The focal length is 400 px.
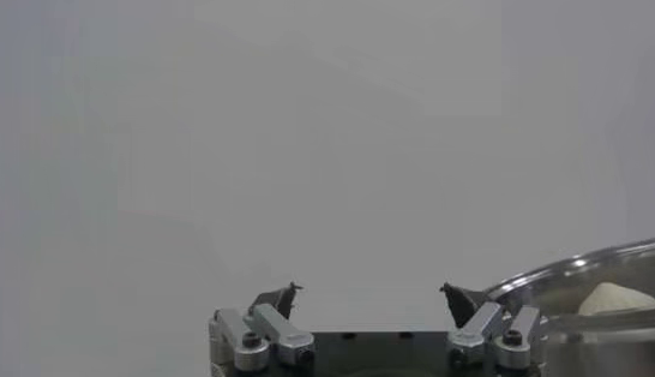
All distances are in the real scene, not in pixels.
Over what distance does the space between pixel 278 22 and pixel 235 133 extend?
0.653 feet

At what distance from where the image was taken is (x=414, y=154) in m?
0.66

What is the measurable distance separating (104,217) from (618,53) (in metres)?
0.94

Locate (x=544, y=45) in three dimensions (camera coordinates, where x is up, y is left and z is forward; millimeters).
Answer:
(260, -393, 706)

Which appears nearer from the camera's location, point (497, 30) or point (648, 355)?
point (648, 355)

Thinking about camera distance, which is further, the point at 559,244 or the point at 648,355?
the point at 559,244

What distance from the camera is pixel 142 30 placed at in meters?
0.65

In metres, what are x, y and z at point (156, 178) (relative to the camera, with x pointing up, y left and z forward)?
(0.015, 0.263, 0.625)

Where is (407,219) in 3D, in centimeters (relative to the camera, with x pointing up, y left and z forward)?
(-5.1, -13.2, 64.6)

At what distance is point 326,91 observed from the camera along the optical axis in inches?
25.91

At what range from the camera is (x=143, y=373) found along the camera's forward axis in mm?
590

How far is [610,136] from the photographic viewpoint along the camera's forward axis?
0.70 m

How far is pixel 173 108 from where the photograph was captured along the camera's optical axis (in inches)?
25.11

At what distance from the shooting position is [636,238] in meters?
0.68

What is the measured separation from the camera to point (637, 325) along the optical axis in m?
0.20

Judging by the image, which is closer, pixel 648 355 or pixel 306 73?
pixel 648 355

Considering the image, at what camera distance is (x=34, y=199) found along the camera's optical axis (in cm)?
61.0

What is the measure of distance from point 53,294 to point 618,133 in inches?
38.77

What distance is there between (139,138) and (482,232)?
574 millimetres

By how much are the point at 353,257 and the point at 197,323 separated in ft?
0.85

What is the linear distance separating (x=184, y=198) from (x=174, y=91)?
16.9 centimetres
